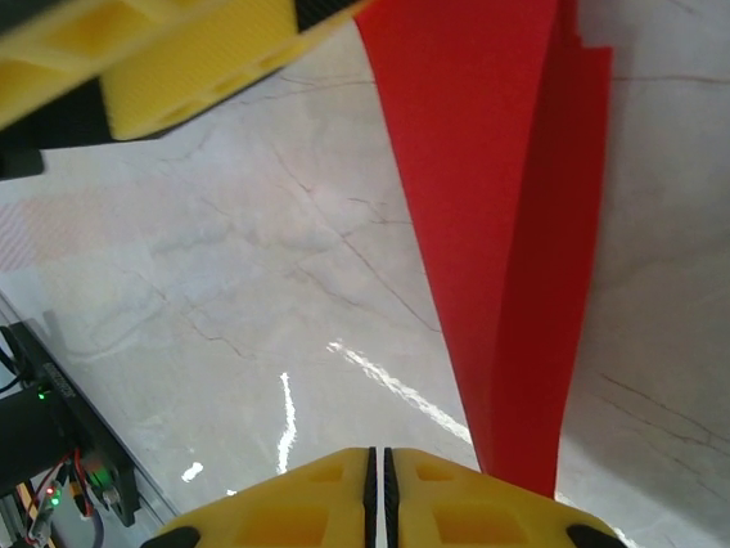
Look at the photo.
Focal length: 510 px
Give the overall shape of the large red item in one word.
Triangular
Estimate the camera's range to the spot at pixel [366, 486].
The camera is 7.3 cm from the spot at pixel [366, 486].
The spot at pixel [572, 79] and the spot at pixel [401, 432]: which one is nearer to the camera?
The spot at pixel [572, 79], I think.
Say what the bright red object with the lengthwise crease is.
It is a piece of folded paper that looks like a paper plane.
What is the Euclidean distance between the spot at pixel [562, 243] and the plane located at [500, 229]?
Best guess: 1.1 cm.
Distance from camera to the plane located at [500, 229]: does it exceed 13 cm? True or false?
false
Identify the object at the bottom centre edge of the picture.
It is a yellow gripper with two jaws.
